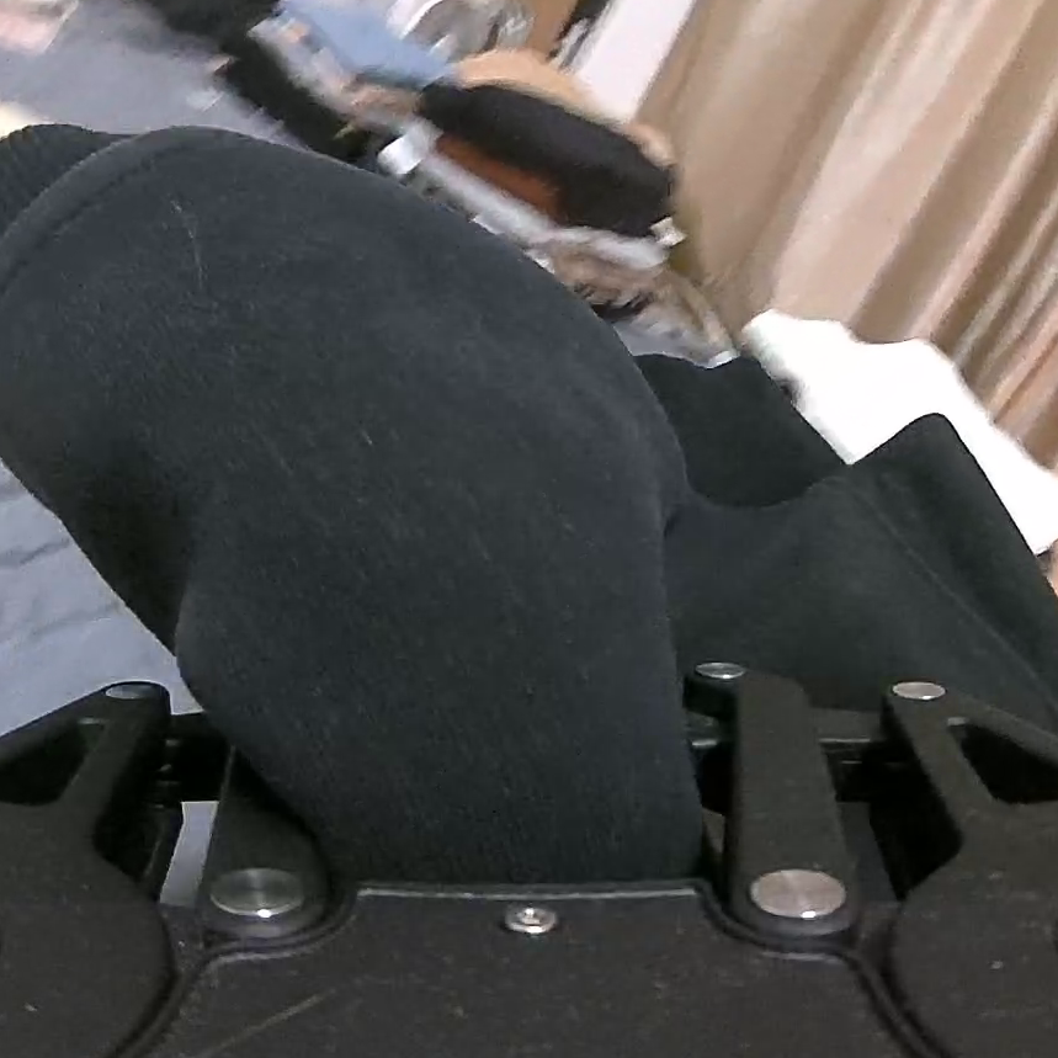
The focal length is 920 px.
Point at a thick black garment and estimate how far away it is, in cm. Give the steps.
Pixel: (611, 184)
Edges: (470, 87), (656, 223)
Size in pixels = √((656 − 470)² + (223 − 87)²) = 230 px
Physical size ≈ 27.6 cm
Distance = focal length × physical size / size in pixels = 920 × 27.6 / 230 = 110.4 cm
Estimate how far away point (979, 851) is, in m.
0.060
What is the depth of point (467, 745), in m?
0.071
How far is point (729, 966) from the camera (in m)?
0.052
